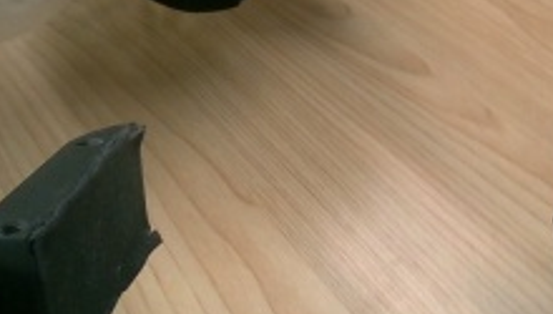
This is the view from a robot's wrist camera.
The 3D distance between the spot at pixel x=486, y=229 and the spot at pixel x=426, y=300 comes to 3.4 cm.
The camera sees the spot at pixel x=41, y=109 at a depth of 25.2 cm.
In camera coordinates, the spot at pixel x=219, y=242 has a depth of 20.5 cm.
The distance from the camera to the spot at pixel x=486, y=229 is 19.1 cm.
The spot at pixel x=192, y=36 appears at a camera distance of 26.2 cm.
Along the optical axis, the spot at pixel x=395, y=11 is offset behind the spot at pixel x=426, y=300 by 6.9 cm.
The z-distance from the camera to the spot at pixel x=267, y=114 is 23.1 cm.
